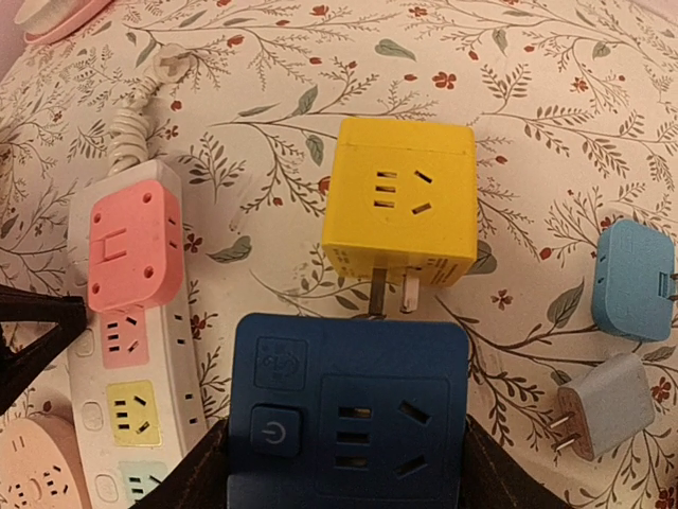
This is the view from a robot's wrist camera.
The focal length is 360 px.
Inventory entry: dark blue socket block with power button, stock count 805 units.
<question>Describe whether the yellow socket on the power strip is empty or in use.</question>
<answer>Empty</answer>
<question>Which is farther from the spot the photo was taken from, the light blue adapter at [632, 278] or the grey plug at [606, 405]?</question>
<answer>The light blue adapter.</answer>
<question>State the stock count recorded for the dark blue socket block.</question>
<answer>The recorded stock count is 805 units.</answer>
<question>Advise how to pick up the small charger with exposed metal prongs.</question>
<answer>Grip its body, not the prongs.</answer>
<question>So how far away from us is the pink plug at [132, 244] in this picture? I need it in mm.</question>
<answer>157 millimeters.</answer>
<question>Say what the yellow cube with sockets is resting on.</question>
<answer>The yellow cube is resting on a floral-patterned cloth.</answer>
